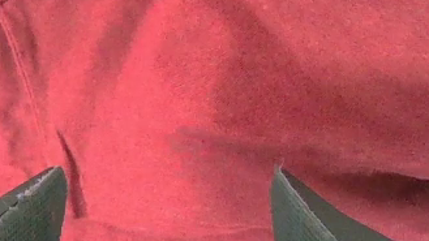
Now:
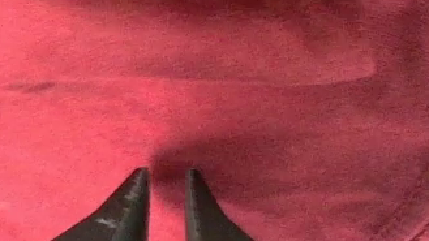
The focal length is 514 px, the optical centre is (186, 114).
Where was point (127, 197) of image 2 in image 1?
on the gripper
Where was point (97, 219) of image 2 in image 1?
on the gripper
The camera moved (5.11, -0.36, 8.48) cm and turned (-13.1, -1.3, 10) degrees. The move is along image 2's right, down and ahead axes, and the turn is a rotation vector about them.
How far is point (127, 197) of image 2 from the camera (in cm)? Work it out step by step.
Match in image 1: it moves with the camera, so can't triangulate
Depth by eye ≈ 11.8 cm
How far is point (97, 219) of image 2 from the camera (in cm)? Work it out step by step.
Match in image 1: it moves with the camera, so can't triangulate
Depth by eye ≈ 10.3 cm
